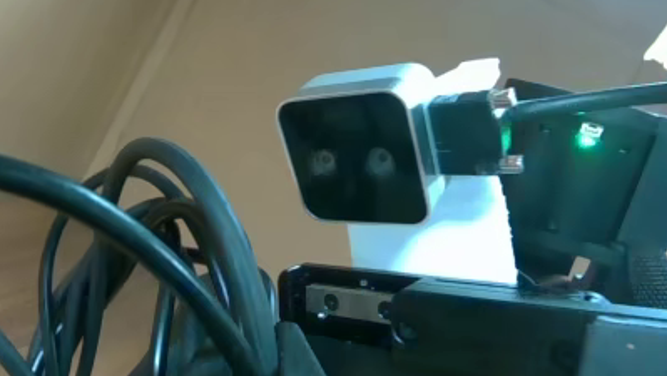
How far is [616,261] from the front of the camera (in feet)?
0.728

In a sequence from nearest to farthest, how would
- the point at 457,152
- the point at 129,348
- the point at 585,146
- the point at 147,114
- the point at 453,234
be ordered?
the point at 457,152
the point at 453,234
the point at 585,146
the point at 129,348
the point at 147,114

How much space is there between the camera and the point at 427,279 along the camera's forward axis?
6.72 inches

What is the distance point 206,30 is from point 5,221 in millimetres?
436

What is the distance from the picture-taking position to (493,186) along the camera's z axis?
0.176 m

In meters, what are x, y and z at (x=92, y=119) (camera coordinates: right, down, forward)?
(-0.417, -0.118, 0.887)

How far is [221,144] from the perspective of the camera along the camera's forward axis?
2.960 feet

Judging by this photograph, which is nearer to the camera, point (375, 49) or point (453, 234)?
point (453, 234)

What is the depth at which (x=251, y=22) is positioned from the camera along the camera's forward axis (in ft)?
2.805

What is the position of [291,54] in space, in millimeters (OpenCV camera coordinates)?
(-68, -212, 847)

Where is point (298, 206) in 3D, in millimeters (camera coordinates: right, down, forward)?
(-60, 29, 882)

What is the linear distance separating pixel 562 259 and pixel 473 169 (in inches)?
3.36

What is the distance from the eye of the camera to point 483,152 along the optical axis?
157 millimetres

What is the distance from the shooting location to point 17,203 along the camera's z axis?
31.80 inches

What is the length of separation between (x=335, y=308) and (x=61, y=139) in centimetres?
81.2

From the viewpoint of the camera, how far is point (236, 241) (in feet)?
0.325

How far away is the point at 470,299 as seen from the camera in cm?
14.8

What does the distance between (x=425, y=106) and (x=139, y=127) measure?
87.4 cm

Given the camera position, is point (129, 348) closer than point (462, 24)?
Yes

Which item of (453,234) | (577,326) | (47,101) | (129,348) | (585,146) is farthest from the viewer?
(47,101)

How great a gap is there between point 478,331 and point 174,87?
0.850 m

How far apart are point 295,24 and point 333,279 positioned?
718 mm

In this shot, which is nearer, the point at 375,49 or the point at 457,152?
the point at 457,152
